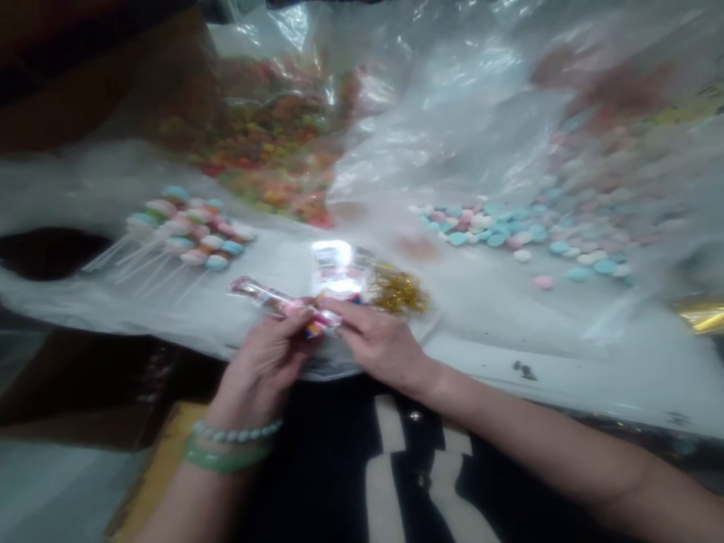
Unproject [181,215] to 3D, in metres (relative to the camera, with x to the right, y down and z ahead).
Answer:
(-0.253, -0.103, 0.344)

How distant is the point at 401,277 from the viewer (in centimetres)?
33.7

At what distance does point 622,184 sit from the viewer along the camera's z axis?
35.6cm

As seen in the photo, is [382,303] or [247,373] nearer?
[247,373]

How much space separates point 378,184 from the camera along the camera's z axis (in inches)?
7.60

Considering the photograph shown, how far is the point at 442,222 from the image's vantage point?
385 millimetres

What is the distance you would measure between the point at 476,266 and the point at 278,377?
32.4 cm

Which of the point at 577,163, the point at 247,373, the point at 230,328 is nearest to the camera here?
the point at 247,373

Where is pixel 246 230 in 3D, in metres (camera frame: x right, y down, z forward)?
(-0.185, -0.088, 0.390)

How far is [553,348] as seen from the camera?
12.50 inches

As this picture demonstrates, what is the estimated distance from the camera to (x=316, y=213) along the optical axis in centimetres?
39.5

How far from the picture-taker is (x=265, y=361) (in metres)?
0.227

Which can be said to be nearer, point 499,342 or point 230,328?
point 230,328

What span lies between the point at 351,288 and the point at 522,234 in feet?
0.999

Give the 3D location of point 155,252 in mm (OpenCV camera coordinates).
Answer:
(-279, -34, 330)

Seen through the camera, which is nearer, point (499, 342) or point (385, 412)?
point (385, 412)

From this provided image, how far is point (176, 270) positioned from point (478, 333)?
1.450ft

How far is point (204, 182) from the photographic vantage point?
0.414 meters

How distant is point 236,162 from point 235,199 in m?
0.138

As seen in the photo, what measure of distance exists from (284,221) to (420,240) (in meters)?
0.223

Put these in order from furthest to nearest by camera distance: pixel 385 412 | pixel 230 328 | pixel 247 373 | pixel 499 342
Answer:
pixel 499 342, pixel 230 328, pixel 385 412, pixel 247 373

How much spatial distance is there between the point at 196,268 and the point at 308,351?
23.9cm

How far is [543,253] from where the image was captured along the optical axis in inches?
15.36
